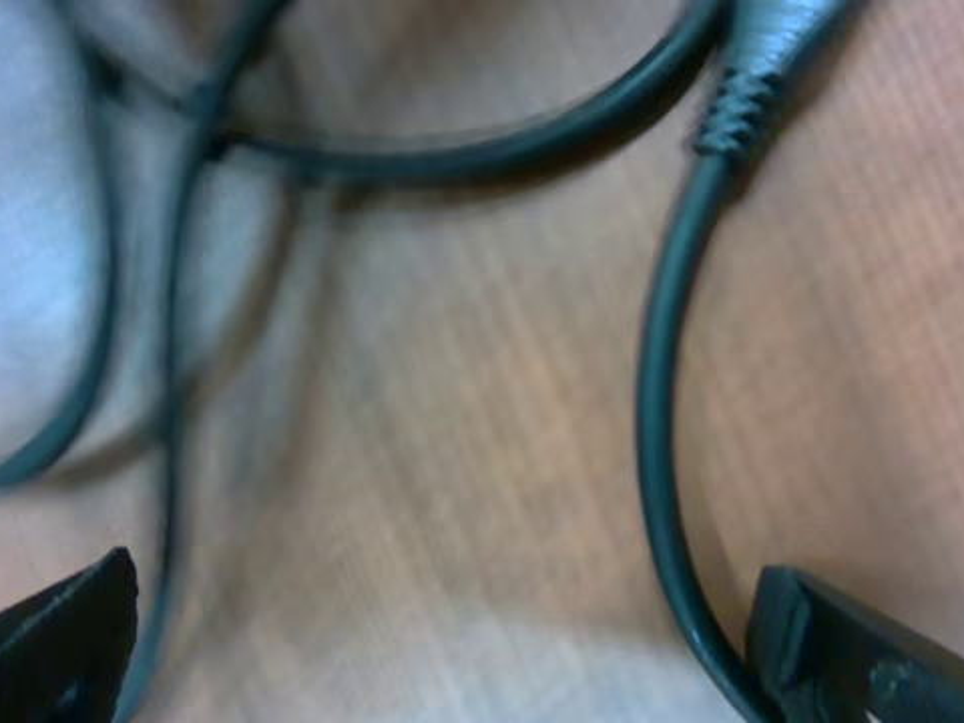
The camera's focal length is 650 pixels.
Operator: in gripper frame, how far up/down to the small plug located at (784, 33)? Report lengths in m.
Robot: Up: 0.075 meters
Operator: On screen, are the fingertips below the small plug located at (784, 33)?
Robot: Yep
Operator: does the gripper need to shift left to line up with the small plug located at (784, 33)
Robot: Nope
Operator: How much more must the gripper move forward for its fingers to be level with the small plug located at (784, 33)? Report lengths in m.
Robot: 0.029 meters
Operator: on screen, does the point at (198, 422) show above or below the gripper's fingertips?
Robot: Above
